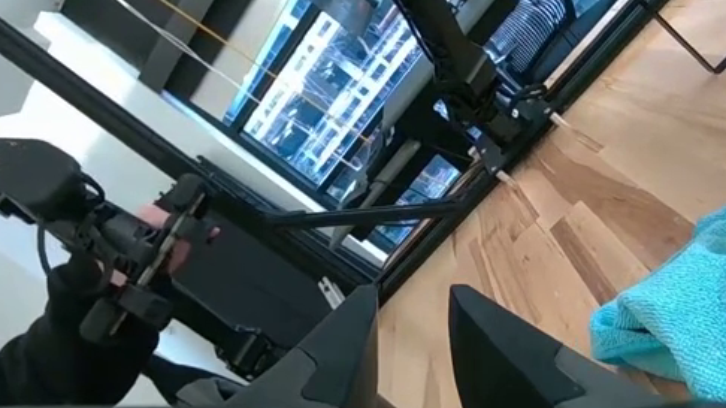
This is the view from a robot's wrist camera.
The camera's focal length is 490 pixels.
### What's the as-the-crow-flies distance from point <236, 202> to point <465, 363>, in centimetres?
about 71.0 centimeters

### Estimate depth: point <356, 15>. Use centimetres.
about 141.0 centimeters

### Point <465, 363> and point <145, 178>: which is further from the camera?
point <145, 178>

